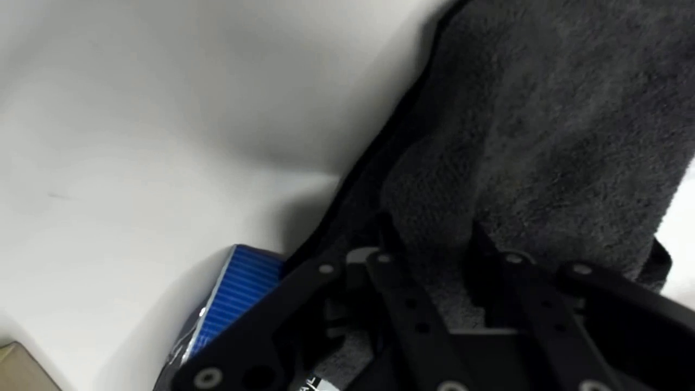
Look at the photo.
Report the depth value at the surface at (310, 70). Use millimetres. Tell me briefly.
Roughly 169 mm.
How far into the scene is the surface at (346, 103), counting from the camera? Use millimetres. Tell me briefly.
Roughly 177 mm from the viewpoint.
Find the depth of the surface at (455, 338). Use millimetres. Tell me briefly.
Maybe 93 mm.
How far from the camera would you say the surface at (285, 222) is? Use millimetres. Tell me briefly.
About 194 mm.
Say the depth of the surface at (67, 127). Use millimetres. Tell me briefly.
The surface at (67, 127) sits about 160 mm away.
How far do you reckon the surface at (67, 127) is from the surface at (239, 187)? Use millimetres. Tell me briefly.
approx 71 mm
Any idea how far the surface at (310, 70) is from the surface at (285, 222)? Use millimetres. Tell me briefly.
It's about 72 mm.
